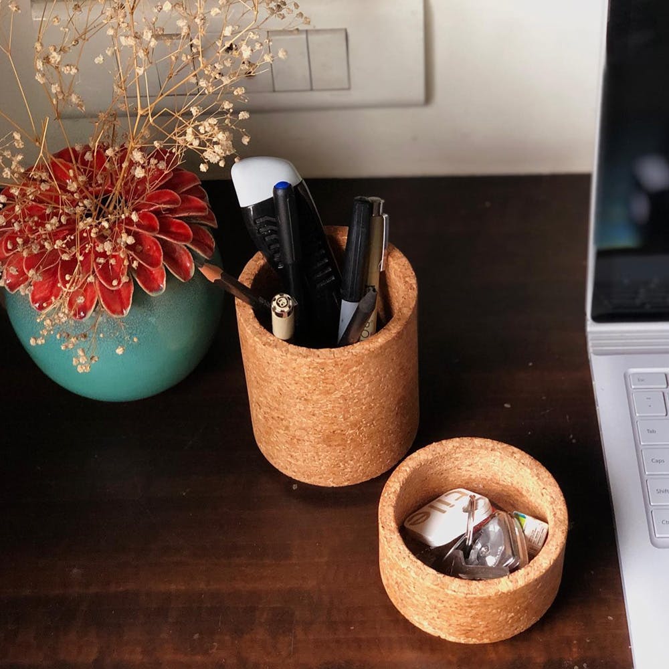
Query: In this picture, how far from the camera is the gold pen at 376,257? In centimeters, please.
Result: around 62.8 centimeters
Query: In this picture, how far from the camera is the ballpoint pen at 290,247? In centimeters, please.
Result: around 61.6 centimeters
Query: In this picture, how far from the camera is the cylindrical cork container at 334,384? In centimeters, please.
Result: around 60.0 centimeters
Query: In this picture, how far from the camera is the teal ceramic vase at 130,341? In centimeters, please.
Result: around 63.6 centimeters
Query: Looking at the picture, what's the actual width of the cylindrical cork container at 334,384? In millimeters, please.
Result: around 82 millimeters
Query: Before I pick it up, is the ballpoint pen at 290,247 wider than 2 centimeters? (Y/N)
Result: N
